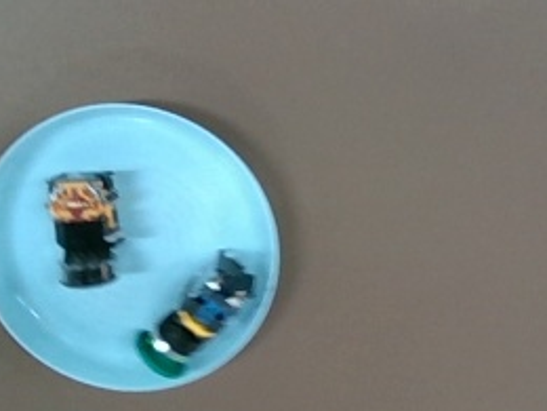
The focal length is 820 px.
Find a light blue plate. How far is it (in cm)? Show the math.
Location: (190, 205)
Edges: (126, 104), (126, 388)
Span in pixels = 388 − 104 = 284 px
Actual span ≈ 18.3 cm
Distance = focal length × actual span / span in pixels = 820 × 18.3 / 284 = 52.8 cm
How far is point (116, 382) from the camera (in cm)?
52.1
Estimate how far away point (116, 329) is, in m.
0.529
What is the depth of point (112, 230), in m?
0.493
